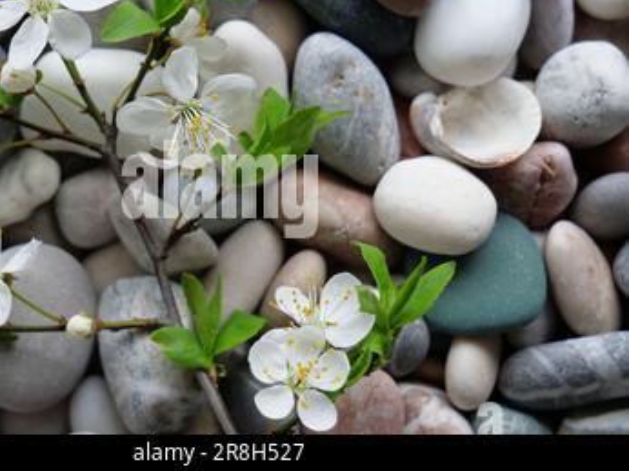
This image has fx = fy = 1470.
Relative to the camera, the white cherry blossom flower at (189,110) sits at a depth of 0.280 m.
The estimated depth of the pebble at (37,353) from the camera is 0.302 m.
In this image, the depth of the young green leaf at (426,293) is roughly 0.274 m.
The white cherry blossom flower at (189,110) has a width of 0.027 m.
